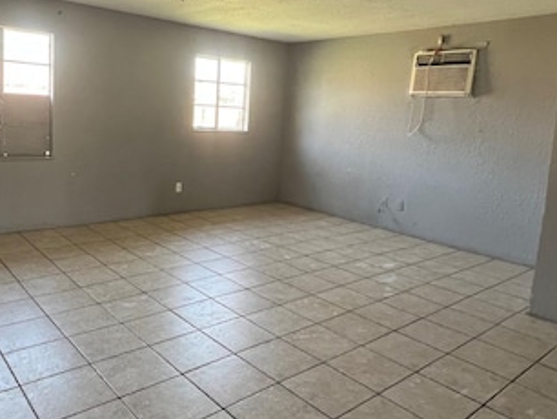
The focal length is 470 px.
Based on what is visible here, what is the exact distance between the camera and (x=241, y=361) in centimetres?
247

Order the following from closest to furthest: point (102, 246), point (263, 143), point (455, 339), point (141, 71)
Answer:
point (455, 339)
point (102, 246)
point (141, 71)
point (263, 143)

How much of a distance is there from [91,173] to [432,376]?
371 centimetres

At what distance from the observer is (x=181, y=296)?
3.20 m

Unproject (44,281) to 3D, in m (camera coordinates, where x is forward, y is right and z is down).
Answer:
(3.21, -1.68, 0.50)

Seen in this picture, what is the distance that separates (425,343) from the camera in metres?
2.87

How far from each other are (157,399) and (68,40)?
3.60m

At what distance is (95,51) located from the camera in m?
4.43

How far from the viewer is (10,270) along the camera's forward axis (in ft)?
11.0

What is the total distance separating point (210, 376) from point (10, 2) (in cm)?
368

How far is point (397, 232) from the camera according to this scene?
547 cm

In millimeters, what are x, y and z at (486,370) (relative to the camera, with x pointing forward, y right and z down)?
(2644, 1053, 812)

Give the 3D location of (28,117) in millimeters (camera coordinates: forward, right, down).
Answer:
(4121, -2393, -880)

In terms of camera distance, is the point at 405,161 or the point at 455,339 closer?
the point at 455,339

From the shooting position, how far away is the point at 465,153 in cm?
483

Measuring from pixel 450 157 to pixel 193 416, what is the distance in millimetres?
3860

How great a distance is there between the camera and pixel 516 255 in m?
4.66

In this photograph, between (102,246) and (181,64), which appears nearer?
(102,246)

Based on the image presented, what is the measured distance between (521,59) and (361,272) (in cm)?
245

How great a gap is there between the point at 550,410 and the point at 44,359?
2.39 metres

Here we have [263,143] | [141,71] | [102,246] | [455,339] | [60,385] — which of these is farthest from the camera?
[263,143]

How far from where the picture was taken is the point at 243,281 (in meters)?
3.58

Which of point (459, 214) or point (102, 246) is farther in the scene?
point (459, 214)
